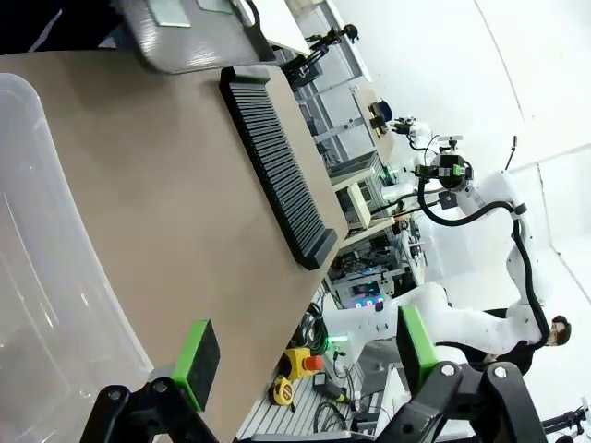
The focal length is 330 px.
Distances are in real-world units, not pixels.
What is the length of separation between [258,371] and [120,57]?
55.0cm

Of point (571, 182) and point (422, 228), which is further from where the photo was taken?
point (571, 182)

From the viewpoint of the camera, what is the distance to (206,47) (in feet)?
1.63

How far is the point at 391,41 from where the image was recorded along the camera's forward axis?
11.887 feet

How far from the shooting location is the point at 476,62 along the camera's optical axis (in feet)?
11.00

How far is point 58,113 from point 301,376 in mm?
755

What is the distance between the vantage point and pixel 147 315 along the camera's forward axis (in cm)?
36.9

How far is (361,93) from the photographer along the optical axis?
2.42 meters

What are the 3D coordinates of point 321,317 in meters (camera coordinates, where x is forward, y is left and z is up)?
(0.997, -0.081, -0.277)

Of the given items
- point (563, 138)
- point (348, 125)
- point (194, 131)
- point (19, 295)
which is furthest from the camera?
point (563, 138)

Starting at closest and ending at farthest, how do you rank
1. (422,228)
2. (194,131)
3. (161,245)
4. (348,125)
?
(161,245) → (194,131) → (348,125) → (422,228)

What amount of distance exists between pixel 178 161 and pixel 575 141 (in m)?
4.83

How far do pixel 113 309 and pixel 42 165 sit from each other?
13.4 cm

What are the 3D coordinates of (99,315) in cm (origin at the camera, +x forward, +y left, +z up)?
(25.7, 17.5, -7.9)

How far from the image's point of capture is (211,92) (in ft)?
2.05

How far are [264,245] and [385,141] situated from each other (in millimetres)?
2248

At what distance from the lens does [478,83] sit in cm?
345.1

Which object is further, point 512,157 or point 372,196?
point 512,157

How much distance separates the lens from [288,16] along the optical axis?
1297 millimetres

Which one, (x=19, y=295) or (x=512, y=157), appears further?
(x=512, y=157)

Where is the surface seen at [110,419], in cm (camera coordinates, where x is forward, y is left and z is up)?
(7.8, 5.6, -5.8)

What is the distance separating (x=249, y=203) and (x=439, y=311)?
61.8 centimetres

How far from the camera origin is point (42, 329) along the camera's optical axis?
0.25 m
